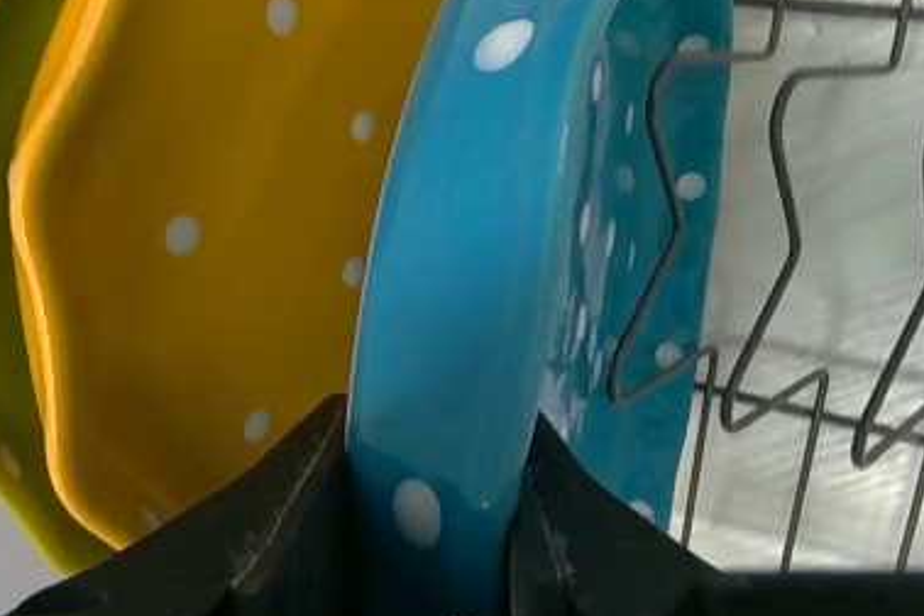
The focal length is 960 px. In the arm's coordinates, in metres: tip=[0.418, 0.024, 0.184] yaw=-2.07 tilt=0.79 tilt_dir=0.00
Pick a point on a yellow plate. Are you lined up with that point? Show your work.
Yellow plate: pixel (204, 147)
Spot straight below the gripper: (600, 317)
Offset right in the image ~ -0.047 m
Offset up in the image ~ 0.040 m
Image right, in the arm's axes = (cos(yaw), sin(yaw)) = (cos(-2.07), sin(-2.07)) = (-0.479, -0.878)
Image up, in the arm's axes = (-sin(yaw), cos(yaw)) = (0.878, -0.479)
Move = offset right * image right + offset up * image up = -0.047 * (-0.479, -0.878) + 0.040 * (0.878, -0.479) = (0.058, 0.022) m
Goal = tip + move = (0.418, 0.024) + (0.058, 0.022) = (0.476, 0.046) m
Length of the move = sqrt(0.058**2 + 0.022**2) = 0.062 m
Lined up (within 0.02 m)? 0.062 >= 0.02, so no
